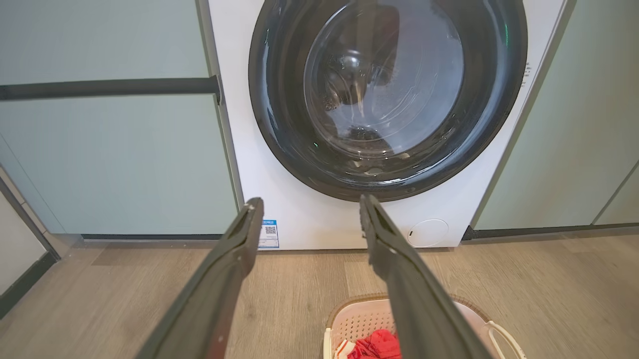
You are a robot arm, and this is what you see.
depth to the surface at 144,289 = 631 millimeters
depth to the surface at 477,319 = 423 millimeters
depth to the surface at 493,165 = 569 millimeters
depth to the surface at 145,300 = 606 millimeters
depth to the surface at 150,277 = 661 millimeters
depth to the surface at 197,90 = 457 millimeters
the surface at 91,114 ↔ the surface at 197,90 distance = 237 millimeters
